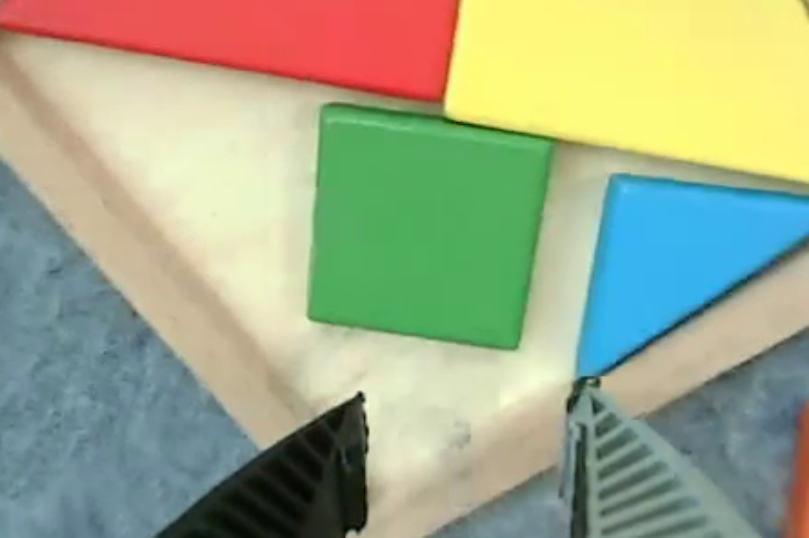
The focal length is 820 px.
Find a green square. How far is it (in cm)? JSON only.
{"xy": [429, 224], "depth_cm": 12.9}
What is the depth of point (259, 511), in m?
0.102
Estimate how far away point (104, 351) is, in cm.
15.3
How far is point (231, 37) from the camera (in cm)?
12.1
